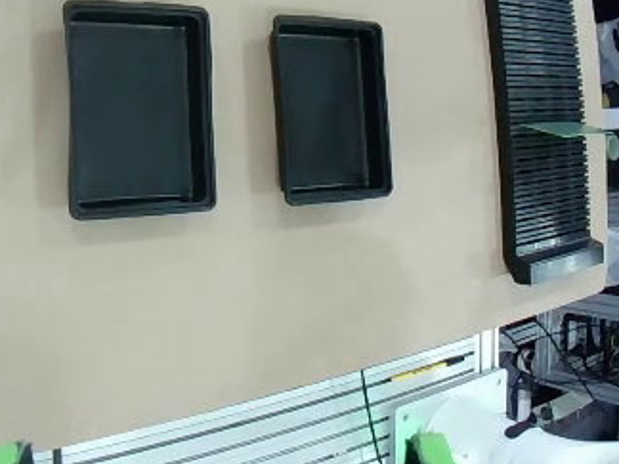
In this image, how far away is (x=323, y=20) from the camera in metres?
0.69

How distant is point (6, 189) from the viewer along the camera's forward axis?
1.811 feet

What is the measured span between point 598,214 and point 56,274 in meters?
0.82

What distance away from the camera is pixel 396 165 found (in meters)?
0.79

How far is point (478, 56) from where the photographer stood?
0.86 m

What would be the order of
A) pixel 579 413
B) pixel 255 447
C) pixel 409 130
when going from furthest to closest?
pixel 579 413 → pixel 255 447 → pixel 409 130

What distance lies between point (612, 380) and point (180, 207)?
69.65 inches

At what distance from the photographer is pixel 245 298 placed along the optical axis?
69.2 centimetres

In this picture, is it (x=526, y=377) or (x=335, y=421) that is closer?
(x=335, y=421)

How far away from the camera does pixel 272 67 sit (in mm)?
680

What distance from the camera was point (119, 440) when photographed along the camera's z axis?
2.538ft

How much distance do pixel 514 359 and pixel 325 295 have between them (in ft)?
5.59

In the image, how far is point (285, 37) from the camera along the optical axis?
2.282 feet

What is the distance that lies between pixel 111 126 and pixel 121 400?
0.26 m

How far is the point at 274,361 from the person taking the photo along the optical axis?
0.72 m

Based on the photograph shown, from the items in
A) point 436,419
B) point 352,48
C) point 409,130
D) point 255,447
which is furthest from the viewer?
point 436,419

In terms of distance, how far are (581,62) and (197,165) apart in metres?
0.65

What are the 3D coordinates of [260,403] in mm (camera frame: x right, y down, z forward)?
(-60, 223, 876)

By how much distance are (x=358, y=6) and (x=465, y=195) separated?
0.27 m

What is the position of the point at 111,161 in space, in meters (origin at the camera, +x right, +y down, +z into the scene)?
(-0.177, -0.064, 0.603)

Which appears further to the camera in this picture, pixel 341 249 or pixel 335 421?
pixel 335 421

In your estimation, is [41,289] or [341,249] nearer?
[41,289]

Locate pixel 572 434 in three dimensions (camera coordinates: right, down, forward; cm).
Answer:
(107.7, 80.2, 258.0)
